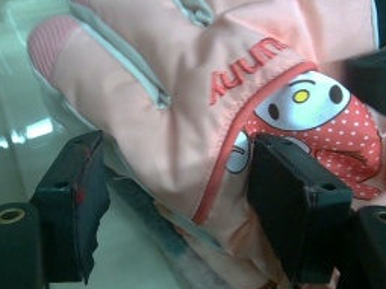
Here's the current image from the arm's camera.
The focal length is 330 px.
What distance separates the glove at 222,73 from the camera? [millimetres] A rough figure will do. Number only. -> 108
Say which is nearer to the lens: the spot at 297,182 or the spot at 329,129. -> spot at 297,182
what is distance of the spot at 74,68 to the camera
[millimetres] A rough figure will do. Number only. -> 108
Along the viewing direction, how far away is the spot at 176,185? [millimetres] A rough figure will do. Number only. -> 111
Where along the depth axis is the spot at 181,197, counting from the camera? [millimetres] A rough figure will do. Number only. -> 112
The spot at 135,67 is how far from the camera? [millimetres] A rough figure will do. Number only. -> 112
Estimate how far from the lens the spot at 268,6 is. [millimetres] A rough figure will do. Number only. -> 115
